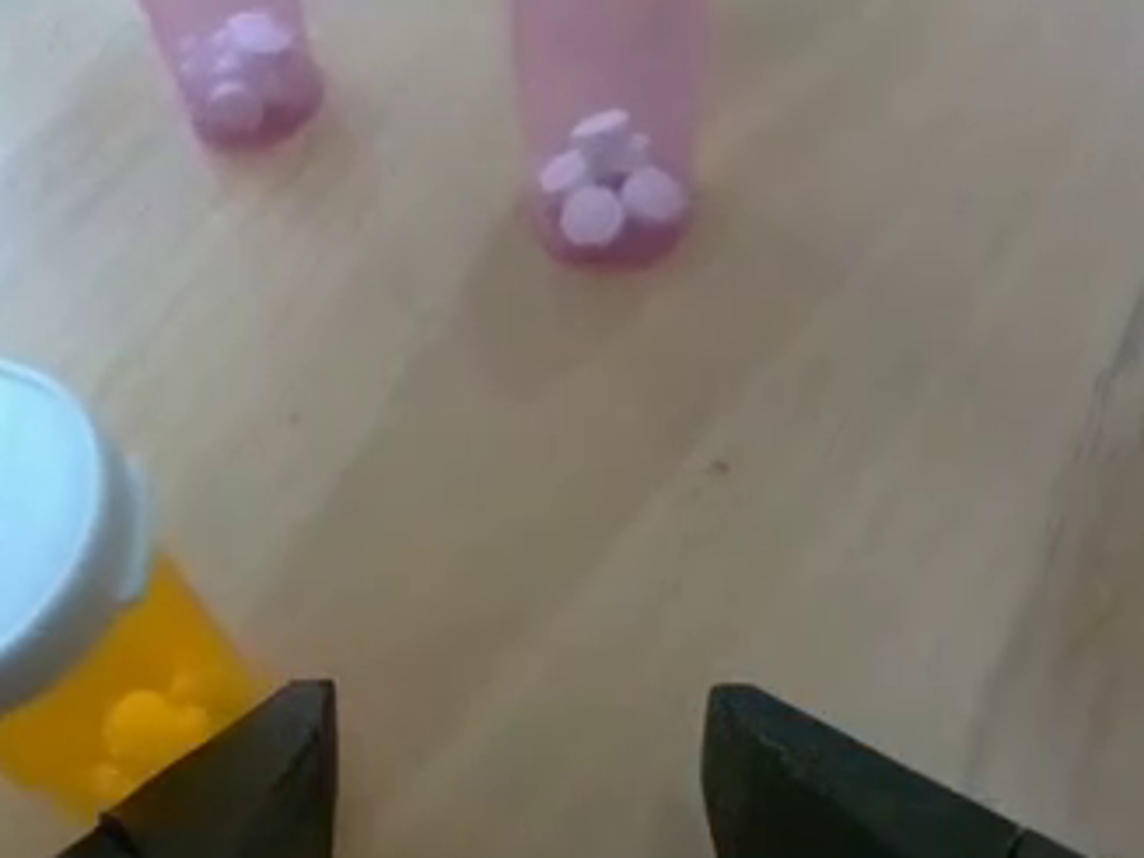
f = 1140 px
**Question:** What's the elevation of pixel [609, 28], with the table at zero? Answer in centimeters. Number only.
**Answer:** 2.8

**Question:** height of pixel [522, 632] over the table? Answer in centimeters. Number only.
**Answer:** 0.0

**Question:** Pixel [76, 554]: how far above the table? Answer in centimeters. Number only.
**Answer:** 5.0

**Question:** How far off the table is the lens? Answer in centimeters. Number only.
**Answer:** 11.4

